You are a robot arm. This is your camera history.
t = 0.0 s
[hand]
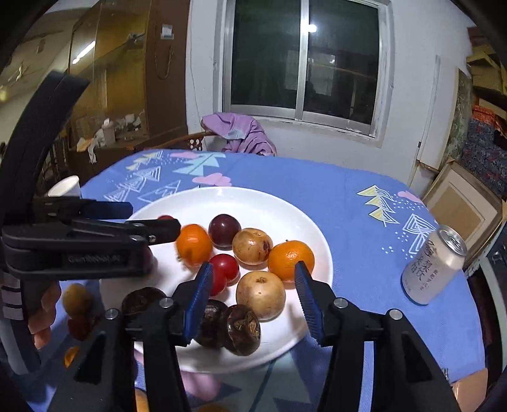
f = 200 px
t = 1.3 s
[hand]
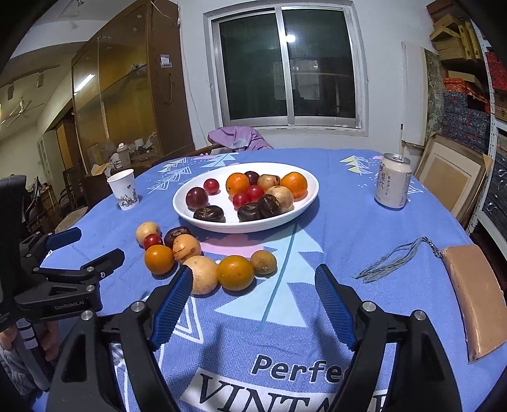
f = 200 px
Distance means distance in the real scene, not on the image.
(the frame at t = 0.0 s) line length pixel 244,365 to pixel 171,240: 108 millimeters
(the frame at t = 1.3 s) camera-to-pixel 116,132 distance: 1351 millimeters
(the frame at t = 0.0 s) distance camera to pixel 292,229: 248 millimeters
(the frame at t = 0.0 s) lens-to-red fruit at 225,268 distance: 180 millimeters
